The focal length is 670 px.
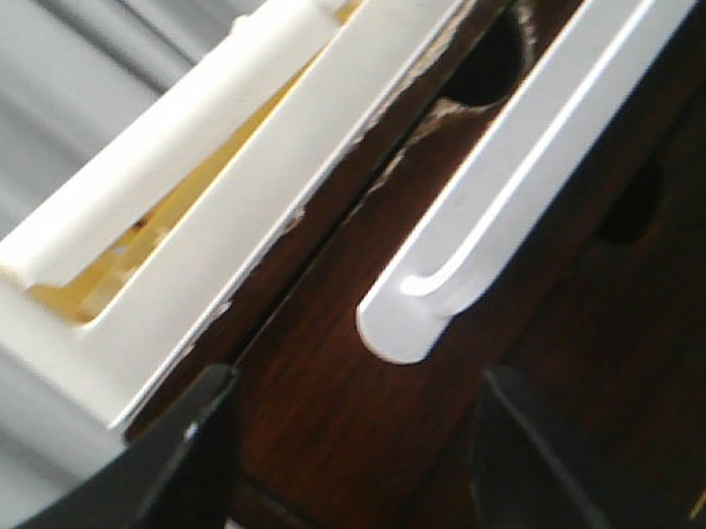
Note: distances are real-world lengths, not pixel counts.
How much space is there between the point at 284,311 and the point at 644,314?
137 millimetres

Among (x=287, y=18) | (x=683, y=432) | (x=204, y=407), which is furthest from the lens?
(x=683, y=432)

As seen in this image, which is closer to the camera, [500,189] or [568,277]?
[500,189]

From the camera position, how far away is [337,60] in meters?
0.228

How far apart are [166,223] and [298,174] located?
0.047 m

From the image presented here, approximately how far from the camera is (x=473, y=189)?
222 millimetres

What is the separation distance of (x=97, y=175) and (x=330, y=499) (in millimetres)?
130

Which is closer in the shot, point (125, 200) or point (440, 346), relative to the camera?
point (125, 200)

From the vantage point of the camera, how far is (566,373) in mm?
248

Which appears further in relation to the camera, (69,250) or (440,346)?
(440,346)

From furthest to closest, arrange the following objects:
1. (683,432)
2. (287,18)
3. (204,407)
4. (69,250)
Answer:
(683,432)
(287,18)
(69,250)
(204,407)

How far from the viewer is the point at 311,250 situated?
0.731ft

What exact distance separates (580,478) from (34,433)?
0.728 m

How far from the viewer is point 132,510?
0.235 ft

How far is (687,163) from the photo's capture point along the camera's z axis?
25.5 centimetres

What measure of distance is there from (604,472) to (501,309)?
0.523 feet

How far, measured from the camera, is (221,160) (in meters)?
0.235

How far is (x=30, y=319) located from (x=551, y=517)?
7.10 inches

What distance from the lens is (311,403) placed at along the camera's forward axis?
0.225 m

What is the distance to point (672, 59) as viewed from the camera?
251mm

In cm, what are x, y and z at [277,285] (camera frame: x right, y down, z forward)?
(-2.5, 0.7, 22.1)

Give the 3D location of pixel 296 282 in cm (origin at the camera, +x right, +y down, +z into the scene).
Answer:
(-1.9, 0.6, 22.2)

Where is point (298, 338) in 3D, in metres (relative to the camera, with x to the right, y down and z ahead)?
(-0.018, 0.024, 0.222)
